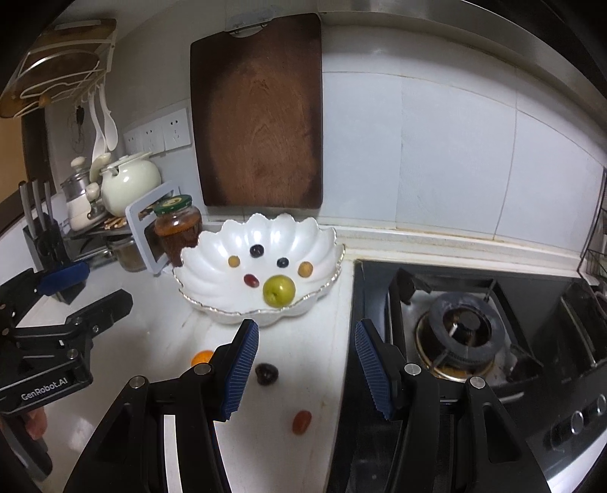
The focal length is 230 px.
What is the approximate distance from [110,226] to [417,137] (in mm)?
660

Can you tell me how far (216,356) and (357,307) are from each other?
29.3cm

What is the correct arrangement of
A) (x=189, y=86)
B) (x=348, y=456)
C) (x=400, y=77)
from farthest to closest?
1. (x=189, y=86)
2. (x=400, y=77)
3. (x=348, y=456)

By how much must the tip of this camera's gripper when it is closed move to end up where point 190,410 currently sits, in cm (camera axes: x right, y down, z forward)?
(-3.6, 0.8, -7.6)

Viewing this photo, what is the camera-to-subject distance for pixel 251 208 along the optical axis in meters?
0.510

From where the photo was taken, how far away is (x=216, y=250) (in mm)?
448

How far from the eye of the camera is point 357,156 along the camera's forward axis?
40.3 centimetres

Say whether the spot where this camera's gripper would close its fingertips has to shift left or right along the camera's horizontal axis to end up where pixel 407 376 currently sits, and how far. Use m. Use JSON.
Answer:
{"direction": "right", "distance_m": 0.035}

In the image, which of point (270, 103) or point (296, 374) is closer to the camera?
point (296, 374)

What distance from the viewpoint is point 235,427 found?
20.5 cm

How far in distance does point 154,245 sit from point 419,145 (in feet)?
1.865

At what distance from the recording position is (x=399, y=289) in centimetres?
32.7

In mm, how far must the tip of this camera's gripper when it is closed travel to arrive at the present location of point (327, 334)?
201

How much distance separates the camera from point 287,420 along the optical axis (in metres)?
0.215

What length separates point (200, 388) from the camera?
6.4cm

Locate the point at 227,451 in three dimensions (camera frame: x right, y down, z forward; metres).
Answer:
(-0.085, 0.205, 0.178)

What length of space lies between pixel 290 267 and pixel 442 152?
1.217ft

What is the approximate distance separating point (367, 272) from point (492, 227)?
32.7 cm

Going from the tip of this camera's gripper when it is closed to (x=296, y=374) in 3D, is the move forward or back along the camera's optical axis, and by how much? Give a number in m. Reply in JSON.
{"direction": "forward", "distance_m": 0.137}

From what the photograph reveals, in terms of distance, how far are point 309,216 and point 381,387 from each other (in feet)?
1.461

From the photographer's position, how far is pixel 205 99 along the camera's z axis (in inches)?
13.89

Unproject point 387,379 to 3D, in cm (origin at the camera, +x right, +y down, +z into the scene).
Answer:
(2.9, 4.2, 7.2)

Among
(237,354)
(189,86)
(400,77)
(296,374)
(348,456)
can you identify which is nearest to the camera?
(237,354)

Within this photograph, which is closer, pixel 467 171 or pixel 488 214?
pixel 467 171

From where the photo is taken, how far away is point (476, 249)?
0.430 metres

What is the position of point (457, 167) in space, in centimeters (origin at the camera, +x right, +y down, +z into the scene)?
(29.6, -18.4, 36.2)

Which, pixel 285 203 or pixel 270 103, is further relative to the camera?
pixel 285 203
